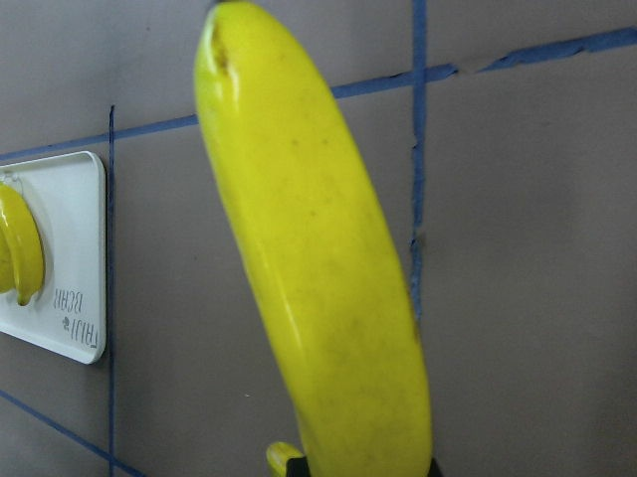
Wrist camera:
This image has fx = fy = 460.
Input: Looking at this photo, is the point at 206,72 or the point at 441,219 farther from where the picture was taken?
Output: point at 441,219
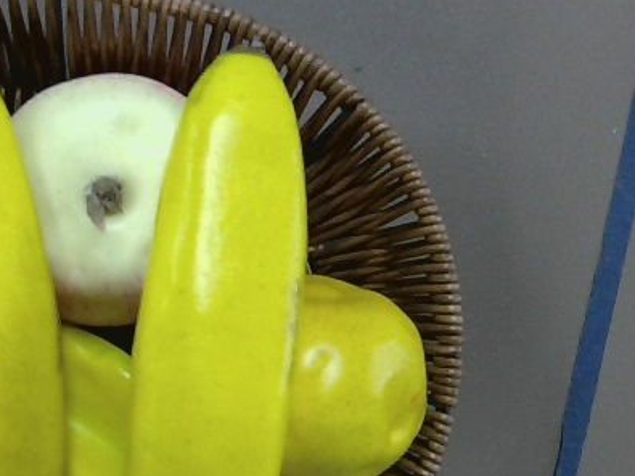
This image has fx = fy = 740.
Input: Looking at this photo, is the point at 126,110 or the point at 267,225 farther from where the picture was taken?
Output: point at 126,110
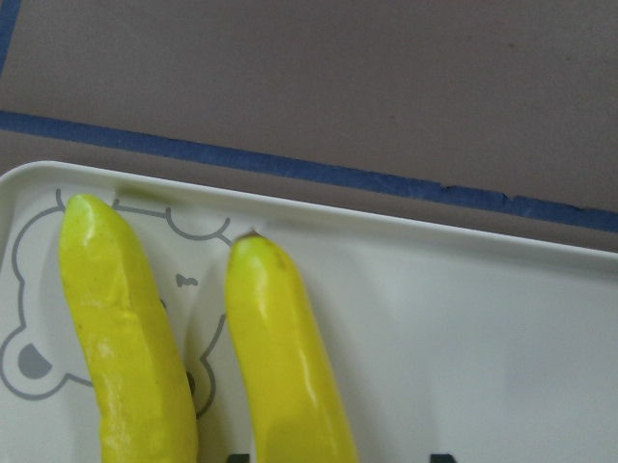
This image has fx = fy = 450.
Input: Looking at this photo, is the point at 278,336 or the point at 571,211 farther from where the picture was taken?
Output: point at 571,211
